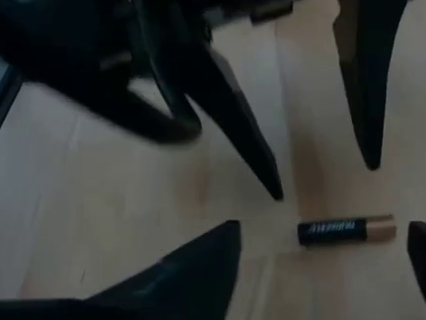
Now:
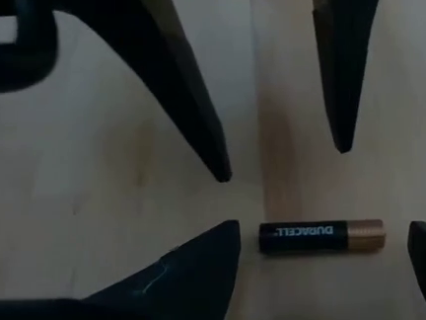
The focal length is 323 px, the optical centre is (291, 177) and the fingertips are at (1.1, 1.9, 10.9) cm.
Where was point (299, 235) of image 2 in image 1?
[327, 231]
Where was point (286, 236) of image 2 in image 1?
[317, 232]
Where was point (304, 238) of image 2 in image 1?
[331, 233]
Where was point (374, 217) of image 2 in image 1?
[389, 213]
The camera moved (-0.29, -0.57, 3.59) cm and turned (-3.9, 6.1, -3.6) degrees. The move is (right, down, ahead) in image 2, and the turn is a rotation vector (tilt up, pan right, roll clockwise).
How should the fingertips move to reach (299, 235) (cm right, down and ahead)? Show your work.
Match in image 1: (327, 231)
Lens distortion: small
Corrected for the turn = (327, 231) rotated by (3.9, -6.1, 3.6) degrees = (290, 209)
Parallax in y = 209 - 235 = -26 px
Pixels from centre = 209 - 177 = 32 px
Depth = (focal length * move down - pixels from centre * move ahead) / parallax = (323 * (-0.57) - 32 * 3.59) / (-26) = (-184.11 - 114.88) / (-26) = -298.99 / (-26) = 11.5 cm
Right of the camera = (x - centre x) * depth / focal length = (299 - 291) * 11.5 / 323 = 0.3 cm
Down from the camera = (y - centre y) * depth / focal length = (235 - 177) * 11.5 / 323 = 2.1 cm
From the fingertips = (right, down, depth) - fingertips = (0.3, 2.1, 11.5) - (1.1, 1.9, 10.9) = (-0.8, 0.2, 0.6) cm
Is that point where the fingertips would close? yes
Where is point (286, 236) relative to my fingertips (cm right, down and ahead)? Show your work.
Match in image 1: (317, 232)
Lens distortion: small
Corrected for the turn = (317, 232) rotated by (3.9, -6.1, 3.6) degrees = (280, 210)
Parallax in y = 210 - 236 = -26 px
Pixels from centre = 210 - 177 = 33 px
Depth = (focal length * move down - pixels from centre * move ahead) / parallax = (323 * (-0.57) - 33 * 3.59) / (-26) = (-184.11 - 118.47) / (-26) = -302.58 / (-26) = 11.6 cm
Right of the camera = (x - centre x) * depth / focal length = (286 - 291) * 11.6 / 323 = -0.2 cm
Down from the camera = (y - centre y) * depth / focal length = (236 - 177) * 11.6 / 323 = 2.1 cm
From the fingertips = (right, down, depth) - fingertips = (-0.2, 2.1, 11.6) - (1.1, 1.9, 10.9) = (-1.3, 0.2, 0.7) cm
Is that point where the fingertips would close? maybe
